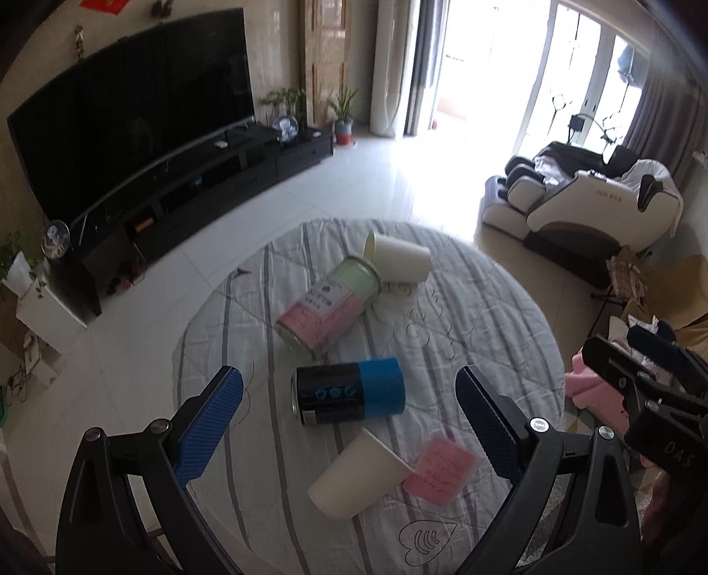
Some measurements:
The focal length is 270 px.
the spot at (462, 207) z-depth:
171 cm
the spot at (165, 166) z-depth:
123 cm
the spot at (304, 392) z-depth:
25 cm
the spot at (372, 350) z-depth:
34 cm
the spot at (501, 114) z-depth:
205 cm
